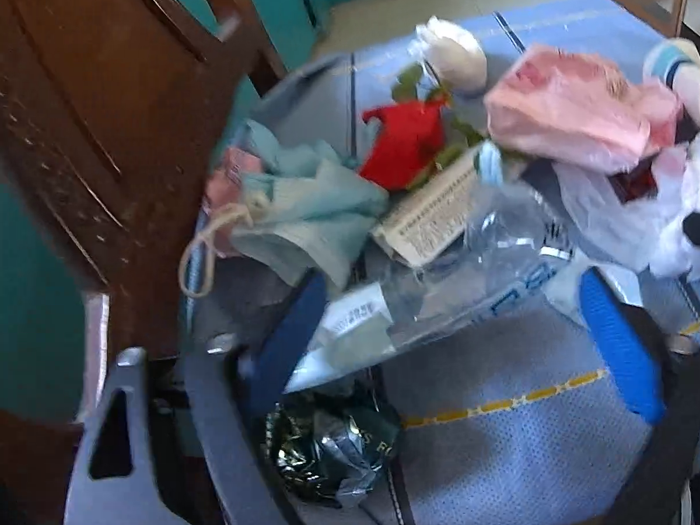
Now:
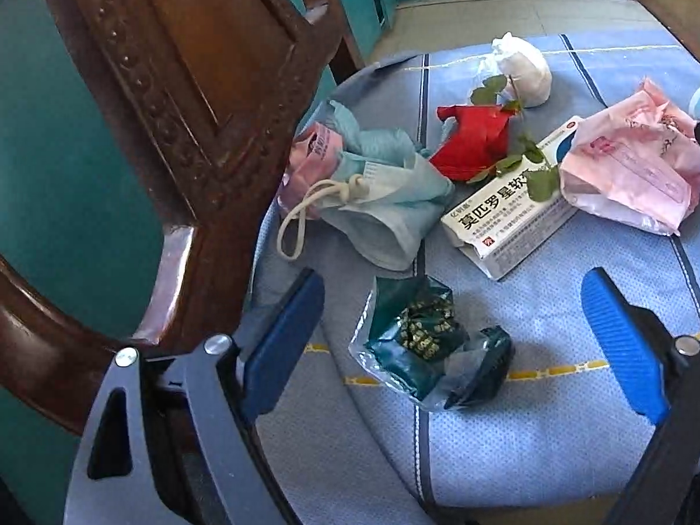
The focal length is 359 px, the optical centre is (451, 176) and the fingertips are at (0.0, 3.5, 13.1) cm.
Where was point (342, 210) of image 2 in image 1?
[253, 236]
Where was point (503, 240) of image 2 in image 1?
[444, 243]
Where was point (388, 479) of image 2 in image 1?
out of view
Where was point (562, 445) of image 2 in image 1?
[555, 474]
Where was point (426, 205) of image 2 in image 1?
[349, 216]
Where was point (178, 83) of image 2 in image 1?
[70, 134]
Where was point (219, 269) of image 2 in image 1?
[142, 330]
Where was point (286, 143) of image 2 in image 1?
[198, 177]
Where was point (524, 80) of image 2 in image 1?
[457, 68]
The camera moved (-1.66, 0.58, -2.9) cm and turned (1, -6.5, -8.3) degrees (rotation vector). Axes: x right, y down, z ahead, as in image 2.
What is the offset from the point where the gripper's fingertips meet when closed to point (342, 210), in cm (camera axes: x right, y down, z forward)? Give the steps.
In image 1: (253, 236)
Lens distortion: too large to triangulate
Depth by eye: about 19.1 cm
Right of the camera: about -6.0 cm
Down from the camera: about 1.9 cm
From the fingertips = (right, down, depth) - fingertips = (-6.0, 1.9, 19.1) - (0.0, 3.5, 13.1) = (-6.0, -1.6, 6.0) cm
Between the fingers? no
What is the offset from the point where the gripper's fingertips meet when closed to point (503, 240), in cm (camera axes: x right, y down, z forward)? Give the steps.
In image 1: (444, 243)
Lens distortion: small
With the camera's turn undone = (444, 243) rotated by (-1, 6.5, 8.3) degrees = (475, 251)
Parallax in x = 475 - 503 = -28 px
Pixels from centre = 475 - 451 = 24 px
Depth = (focal length * move right - pixels from centre * move ahead) / parallax = (359 * (-1.66) - 24 * (-2.9)) / (-28) = (-595.94 - (-69.6)) / (-28) = -526.34 / (-28) = 18.8 cm
Right of the camera = (x - centre x) * depth / focal length = (503 - 451) * 18.8 / 359 = 2.7 cm
Down from the camera = (y - centre y) * depth / focal length = (240 - 176) * 18.8 / 359 = 3.4 cm
From the fingertips = (right, down, depth) - fingertips = (2.7, 3.4, 18.8) - (0.0, 3.5, 13.1) = (2.7, -0.1, 5.7) cm
Between the fingers? no
